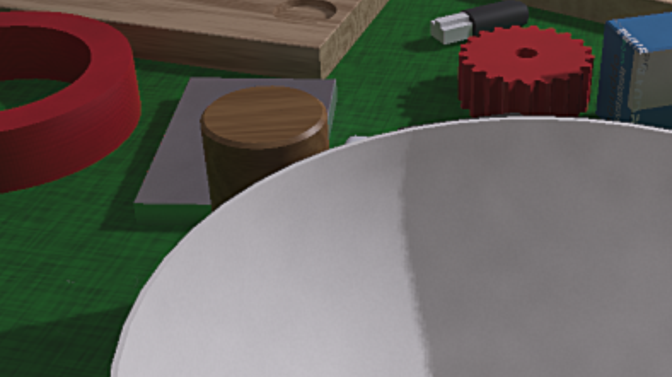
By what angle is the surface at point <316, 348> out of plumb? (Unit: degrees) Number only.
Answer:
42
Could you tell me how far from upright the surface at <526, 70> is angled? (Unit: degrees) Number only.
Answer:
90
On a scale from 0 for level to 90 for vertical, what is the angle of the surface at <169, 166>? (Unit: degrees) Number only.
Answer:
0
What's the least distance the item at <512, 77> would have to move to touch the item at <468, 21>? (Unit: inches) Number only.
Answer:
1.1
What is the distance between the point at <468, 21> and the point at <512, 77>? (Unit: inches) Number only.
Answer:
3.0
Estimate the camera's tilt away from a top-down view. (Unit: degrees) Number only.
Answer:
57
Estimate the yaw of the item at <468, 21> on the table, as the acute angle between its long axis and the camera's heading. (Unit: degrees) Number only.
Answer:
66
